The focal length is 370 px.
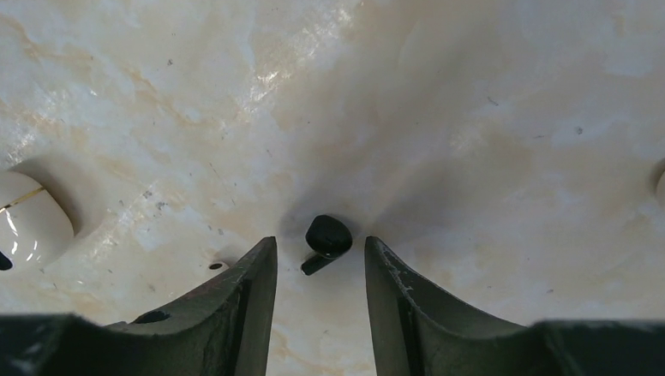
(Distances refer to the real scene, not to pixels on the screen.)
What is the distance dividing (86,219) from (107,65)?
2.98 inches

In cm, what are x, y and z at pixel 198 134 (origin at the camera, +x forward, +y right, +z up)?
(14.2, -5.1, 2.1)

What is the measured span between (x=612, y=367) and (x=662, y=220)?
13.4cm

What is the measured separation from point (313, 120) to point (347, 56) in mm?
25

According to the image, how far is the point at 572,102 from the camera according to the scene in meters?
0.117

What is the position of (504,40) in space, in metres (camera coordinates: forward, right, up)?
(0.112, 0.052, 0.045)

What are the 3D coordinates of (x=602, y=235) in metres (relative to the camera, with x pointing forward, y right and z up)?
(0.134, 0.098, -0.017)

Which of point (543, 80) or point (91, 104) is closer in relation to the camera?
point (543, 80)

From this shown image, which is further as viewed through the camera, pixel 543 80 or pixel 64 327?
pixel 543 80

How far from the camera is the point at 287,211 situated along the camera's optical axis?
0.494 feet

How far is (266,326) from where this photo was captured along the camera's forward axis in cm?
11.5

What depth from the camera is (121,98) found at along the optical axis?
140mm

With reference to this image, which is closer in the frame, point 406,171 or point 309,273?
point 406,171

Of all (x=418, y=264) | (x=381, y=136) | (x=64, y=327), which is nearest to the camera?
(x=64, y=327)

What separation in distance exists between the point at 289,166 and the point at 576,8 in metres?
0.103

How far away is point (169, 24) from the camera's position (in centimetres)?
12.5

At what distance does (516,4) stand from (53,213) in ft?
0.628

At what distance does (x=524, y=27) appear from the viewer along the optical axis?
11.0 cm

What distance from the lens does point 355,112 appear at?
12.9cm

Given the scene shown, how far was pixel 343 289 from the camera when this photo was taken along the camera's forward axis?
6.44 inches

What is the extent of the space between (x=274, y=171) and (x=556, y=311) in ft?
0.421

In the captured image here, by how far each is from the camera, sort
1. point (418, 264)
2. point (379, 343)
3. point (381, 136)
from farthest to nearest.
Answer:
point (418, 264), point (381, 136), point (379, 343)

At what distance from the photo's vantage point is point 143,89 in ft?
0.450
